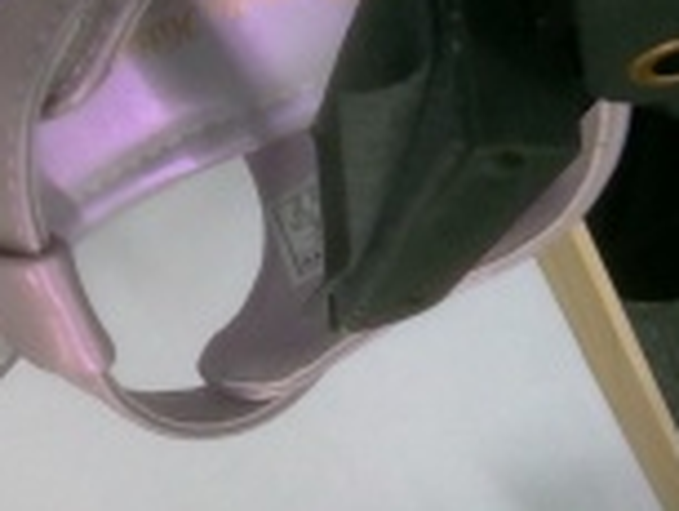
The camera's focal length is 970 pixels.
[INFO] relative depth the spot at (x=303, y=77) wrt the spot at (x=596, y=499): -85 millimeters
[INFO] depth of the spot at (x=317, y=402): 213 millimeters
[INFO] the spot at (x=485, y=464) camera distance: 229 millimeters
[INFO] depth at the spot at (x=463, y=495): 235 millimeters
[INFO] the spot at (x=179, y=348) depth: 201 millimeters
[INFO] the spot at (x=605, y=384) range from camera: 221 millimeters
